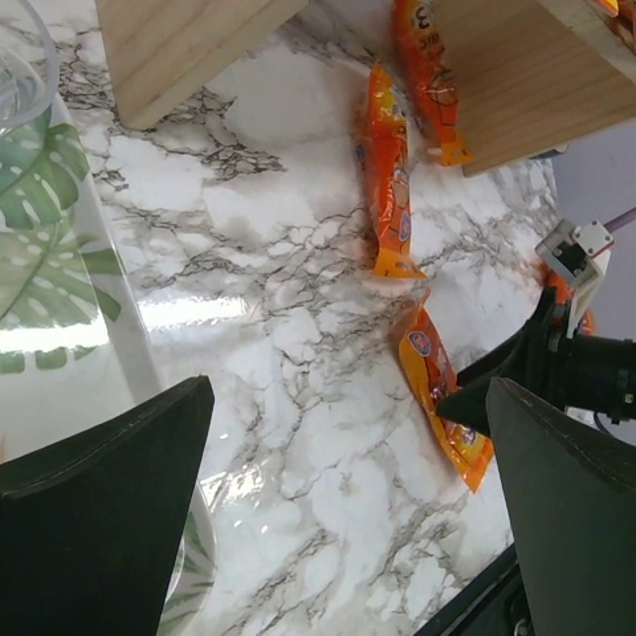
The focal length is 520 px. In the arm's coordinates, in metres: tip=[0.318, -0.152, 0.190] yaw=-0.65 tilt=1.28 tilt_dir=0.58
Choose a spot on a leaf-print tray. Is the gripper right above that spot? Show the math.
Leaf-print tray: pixel (47, 357)
Where the gripper would land: (102, 418)
Error right in the image ≈ -0.030 m
Error up in the image ≈ 0.026 m
Image right, in the arm's axes = (cos(yaw), sin(yaw)) = (cos(-0.65), sin(-0.65)) = (0.796, -0.605)
Image up, in the arm's axes = (-sin(yaw), cos(yaw)) = (0.605, 0.796)
Move = error right * image right + error up * image up = -0.030 * (0.796, -0.605) + 0.026 * (0.605, 0.796) = (-0.008, 0.039) m
Goal = tip + move = (0.318, -0.152) + (-0.008, 0.039) = (0.310, -0.113) m
Length of the move = sqrt((-0.008)^2 + 0.039^2) = 0.040 m
Lined up (within 0.02 m)? 0.040 >= 0.02, so no
